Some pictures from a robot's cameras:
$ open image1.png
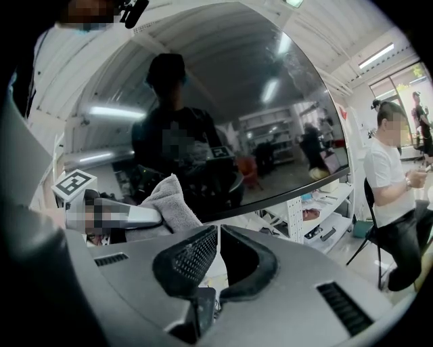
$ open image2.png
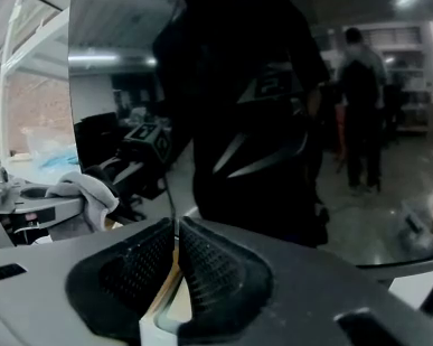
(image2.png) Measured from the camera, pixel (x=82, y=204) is 188 mm away.
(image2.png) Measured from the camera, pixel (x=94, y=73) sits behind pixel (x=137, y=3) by 44 mm.
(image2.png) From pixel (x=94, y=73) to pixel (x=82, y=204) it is 177 mm.
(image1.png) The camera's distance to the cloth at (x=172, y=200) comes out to 157 mm.
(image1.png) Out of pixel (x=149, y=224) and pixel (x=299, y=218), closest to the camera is pixel (x=149, y=224).
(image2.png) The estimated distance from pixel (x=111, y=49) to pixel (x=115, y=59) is 16 mm.
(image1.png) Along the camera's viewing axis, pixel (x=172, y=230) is 152 mm out.
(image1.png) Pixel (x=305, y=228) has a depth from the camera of 497 mm.
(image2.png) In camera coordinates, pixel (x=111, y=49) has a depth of 132 mm.
